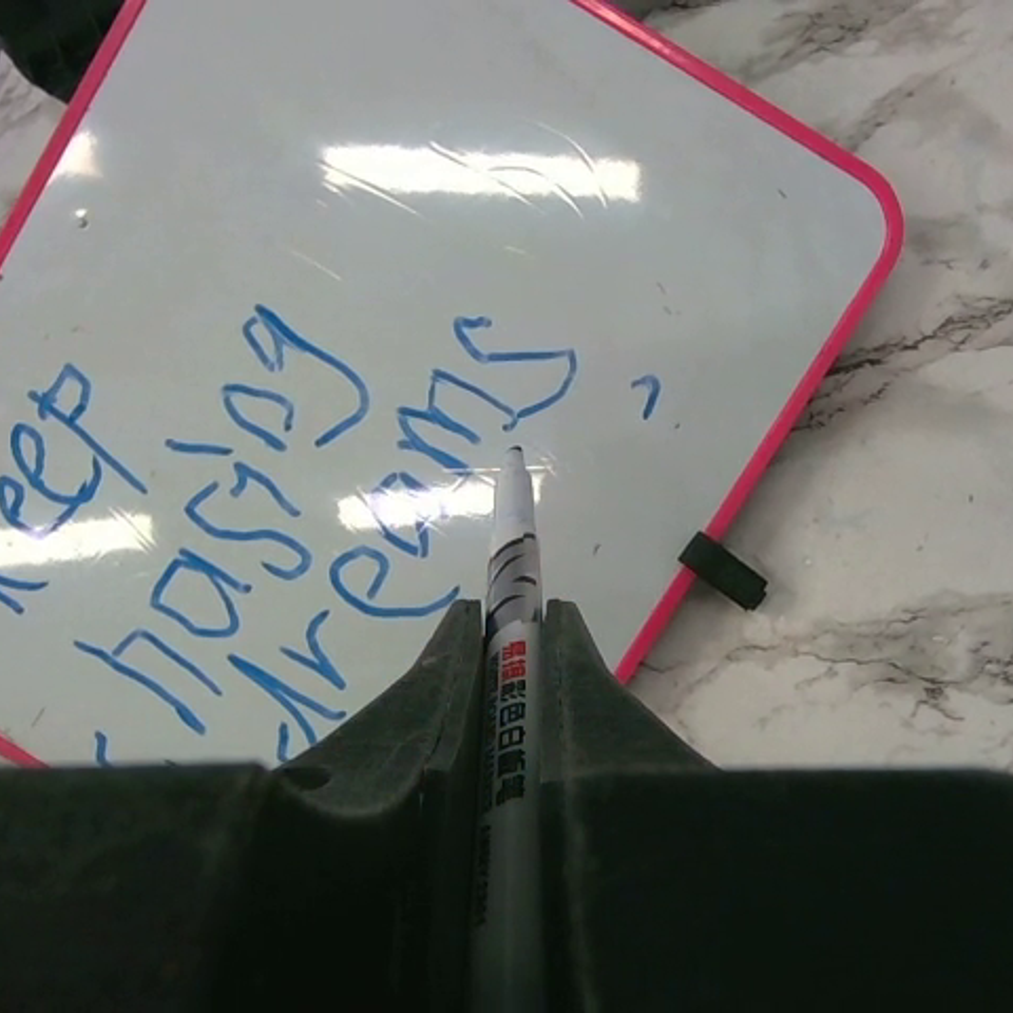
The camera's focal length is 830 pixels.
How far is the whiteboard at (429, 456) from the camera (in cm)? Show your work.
True span ≈ 27.7 cm
Endpoints: (22, 204), (673, 607)
Apparent span = √((673 - 22)² + (607 - 204)²) = 766 px
Distance = focal length · true span / apparent span = 830 · 27.7 / 766 = 30.0 cm
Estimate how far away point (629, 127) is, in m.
0.287
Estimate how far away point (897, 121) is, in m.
0.325
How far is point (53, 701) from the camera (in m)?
0.309
